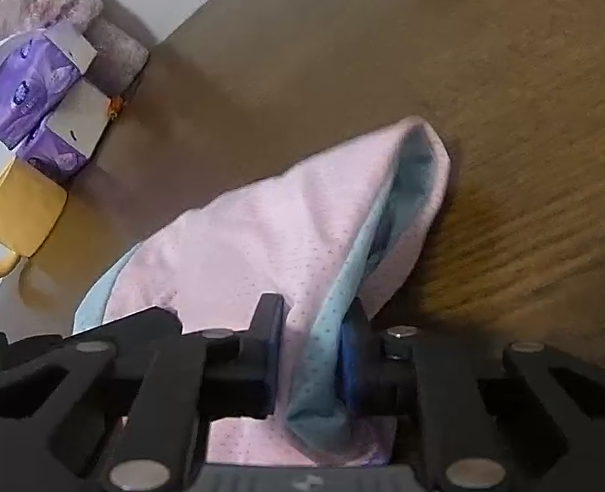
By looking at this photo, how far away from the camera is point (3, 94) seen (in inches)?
22.67

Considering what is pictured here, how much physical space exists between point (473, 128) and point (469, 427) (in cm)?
14.5

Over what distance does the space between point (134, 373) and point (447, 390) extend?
47 millimetres

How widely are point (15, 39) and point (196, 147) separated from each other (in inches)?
13.79

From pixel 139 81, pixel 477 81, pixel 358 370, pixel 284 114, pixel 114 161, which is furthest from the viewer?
pixel 139 81

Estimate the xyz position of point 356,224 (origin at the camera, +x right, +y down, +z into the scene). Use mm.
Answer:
(14, -5, 145)

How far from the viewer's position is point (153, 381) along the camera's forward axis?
80 millimetres

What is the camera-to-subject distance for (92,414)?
0.250 feet

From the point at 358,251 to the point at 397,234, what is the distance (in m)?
0.024

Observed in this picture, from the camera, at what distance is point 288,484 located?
0.193 ft

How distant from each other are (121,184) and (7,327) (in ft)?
0.663

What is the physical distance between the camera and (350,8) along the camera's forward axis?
0.329 metres

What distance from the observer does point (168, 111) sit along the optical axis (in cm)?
49.2

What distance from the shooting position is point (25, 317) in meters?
0.485

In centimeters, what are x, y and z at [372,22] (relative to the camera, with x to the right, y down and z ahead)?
(3.8, -12.1, 29.5)

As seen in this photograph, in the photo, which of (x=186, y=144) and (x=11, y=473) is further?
(x=186, y=144)

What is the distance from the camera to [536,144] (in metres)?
0.166

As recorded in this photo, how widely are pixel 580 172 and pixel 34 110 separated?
588 mm

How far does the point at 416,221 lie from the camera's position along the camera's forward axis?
16.1cm

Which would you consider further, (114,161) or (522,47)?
(114,161)

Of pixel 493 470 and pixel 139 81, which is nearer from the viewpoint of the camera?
pixel 493 470

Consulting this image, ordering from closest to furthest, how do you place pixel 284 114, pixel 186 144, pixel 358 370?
pixel 358 370
pixel 284 114
pixel 186 144

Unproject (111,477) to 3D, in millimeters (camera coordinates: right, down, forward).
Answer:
(-21, 26, 58)
